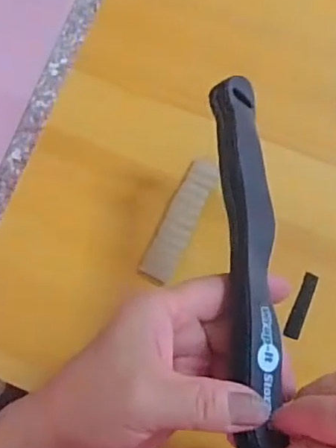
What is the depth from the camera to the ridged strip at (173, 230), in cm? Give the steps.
Opposite edges: (210, 160), (150, 281)
Physical span across the line of sight ≈ 9.0 cm
Span in the image = √((210 − 150)² + (281 − 160)²) = 135 px
Focal length ≈ 570 px
Distance = focal length × physical span ÷ span in the image = 570 × 9.0 ÷ 135 = 38.0 cm
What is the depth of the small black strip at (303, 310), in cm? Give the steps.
Opposite edges: (312, 273), (289, 338)
Physical span across the line of sight ≈ 4.5 cm
Span in the image = √((312 − 289)² + (338 − 273)²) = 69 px
Distance = focal length × physical span ÷ span in the image = 570 × 4.5 ÷ 69 = 37.2 cm
